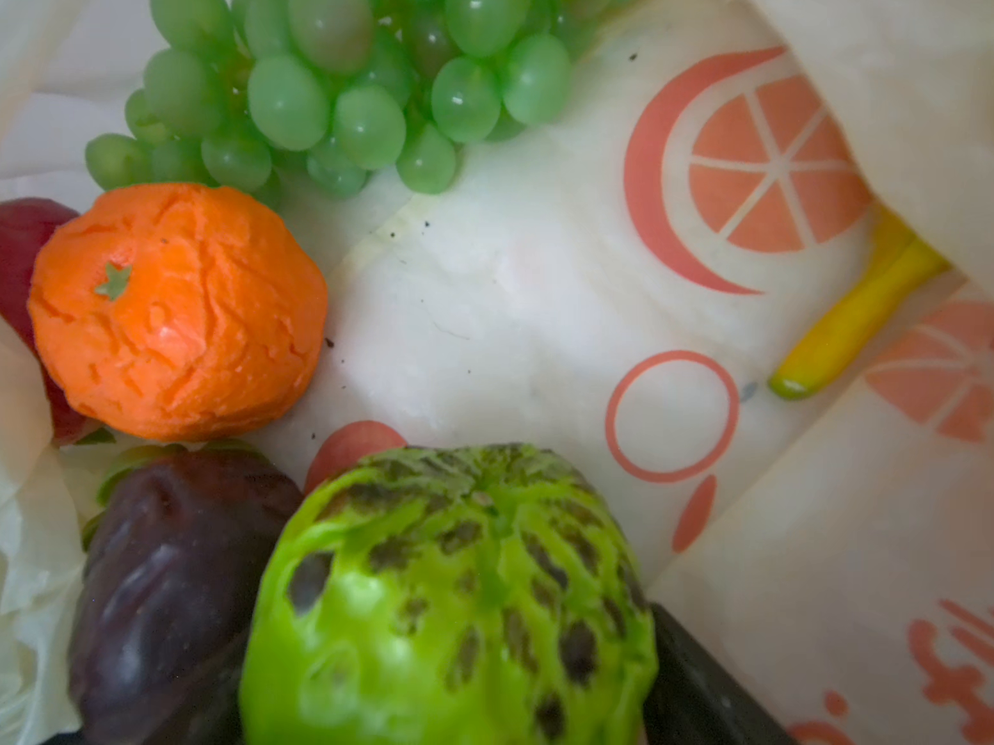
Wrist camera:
* **the plastic bag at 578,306 lateral side relative to the gripper:** Right
* **gripper approach offset of the banana:** 1 in
* **approach-axis distance from fingertips to the plastic bag:** 2 in
* **Hand cam up/down from the tool axis for the banana:** Up
* **Wrist-cam up/down from the gripper's centerline toward the plastic bag:** Up
* **Aim at the green round fruit at 450,618 image vertical direction:** Up
